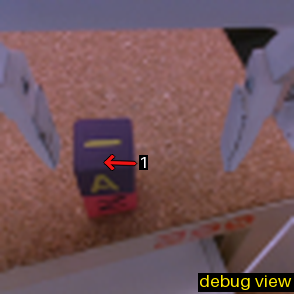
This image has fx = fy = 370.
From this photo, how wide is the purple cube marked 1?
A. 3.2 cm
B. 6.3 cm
A
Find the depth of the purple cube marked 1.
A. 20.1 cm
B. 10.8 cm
A
